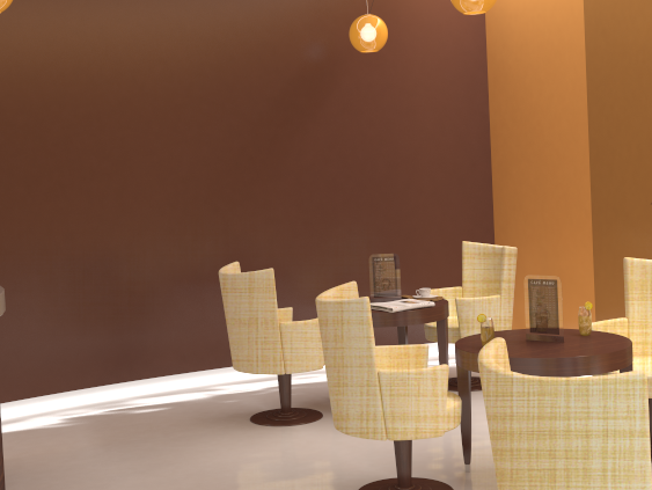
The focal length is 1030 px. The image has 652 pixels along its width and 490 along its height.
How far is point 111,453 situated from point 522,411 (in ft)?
12.1

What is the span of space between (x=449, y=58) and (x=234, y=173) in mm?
2147

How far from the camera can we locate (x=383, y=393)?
4.69 meters

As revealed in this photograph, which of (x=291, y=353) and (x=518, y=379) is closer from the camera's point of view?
(x=518, y=379)

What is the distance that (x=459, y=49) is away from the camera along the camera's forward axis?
8715mm

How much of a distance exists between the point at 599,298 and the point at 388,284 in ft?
5.24

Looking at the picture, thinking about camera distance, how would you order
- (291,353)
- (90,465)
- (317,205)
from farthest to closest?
1. (317,205)
2. (291,353)
3. (90,465)

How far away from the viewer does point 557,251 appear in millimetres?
7943

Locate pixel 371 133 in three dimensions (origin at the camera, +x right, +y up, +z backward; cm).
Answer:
(37, 92, -849)

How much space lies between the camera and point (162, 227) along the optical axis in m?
7.78

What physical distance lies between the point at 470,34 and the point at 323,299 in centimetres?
455

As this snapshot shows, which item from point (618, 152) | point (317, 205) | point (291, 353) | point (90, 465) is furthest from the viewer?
point (317, 205)

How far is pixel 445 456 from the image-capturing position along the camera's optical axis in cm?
567

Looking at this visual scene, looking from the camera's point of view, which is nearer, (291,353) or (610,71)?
(291,353)

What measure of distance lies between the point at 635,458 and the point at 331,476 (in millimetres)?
2819

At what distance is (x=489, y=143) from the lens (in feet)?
29.0

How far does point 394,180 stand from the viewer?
28.2ft

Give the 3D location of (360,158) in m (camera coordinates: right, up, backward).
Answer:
(0.29, 0.72, -8.46)

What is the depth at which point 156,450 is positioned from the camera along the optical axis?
20.0 ft

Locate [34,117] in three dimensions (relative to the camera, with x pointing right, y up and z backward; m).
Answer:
(-2.06, 0.90, -7.20)

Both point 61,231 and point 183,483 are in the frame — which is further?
point 61,231

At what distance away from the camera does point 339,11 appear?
834cm

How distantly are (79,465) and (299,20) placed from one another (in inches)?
159
